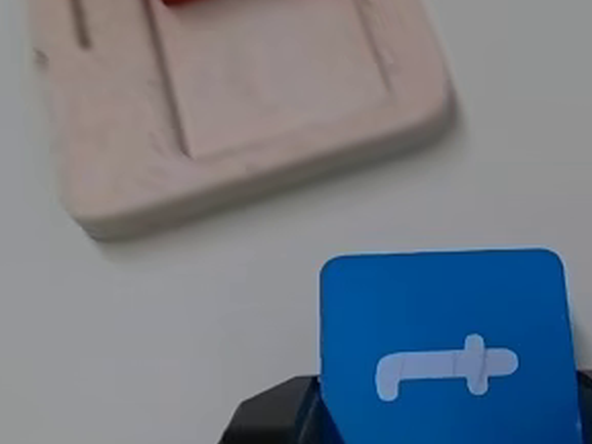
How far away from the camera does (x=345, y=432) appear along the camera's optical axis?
0.089m

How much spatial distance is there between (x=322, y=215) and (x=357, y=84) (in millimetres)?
20

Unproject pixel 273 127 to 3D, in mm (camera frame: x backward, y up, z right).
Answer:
(-118, 13, -3)

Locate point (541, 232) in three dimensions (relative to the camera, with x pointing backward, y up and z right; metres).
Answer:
(-0.110, -0.001, 0.034)

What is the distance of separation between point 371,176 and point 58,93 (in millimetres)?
47

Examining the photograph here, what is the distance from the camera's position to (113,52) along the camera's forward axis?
124 millimetres

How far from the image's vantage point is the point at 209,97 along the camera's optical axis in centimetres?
12.1

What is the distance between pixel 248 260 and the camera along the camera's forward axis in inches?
4.44

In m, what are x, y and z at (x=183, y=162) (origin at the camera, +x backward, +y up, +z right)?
(-0.115, 0.008, -0.015)

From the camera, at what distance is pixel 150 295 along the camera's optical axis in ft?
0.369

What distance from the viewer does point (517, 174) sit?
0.372 feet

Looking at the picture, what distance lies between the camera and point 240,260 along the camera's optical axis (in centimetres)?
11.3

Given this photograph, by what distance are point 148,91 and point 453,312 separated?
56mm

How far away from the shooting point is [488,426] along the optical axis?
3.41 inches

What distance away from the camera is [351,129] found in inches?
4.51

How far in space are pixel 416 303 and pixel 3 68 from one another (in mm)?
77

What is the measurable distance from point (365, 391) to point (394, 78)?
0.048 meters
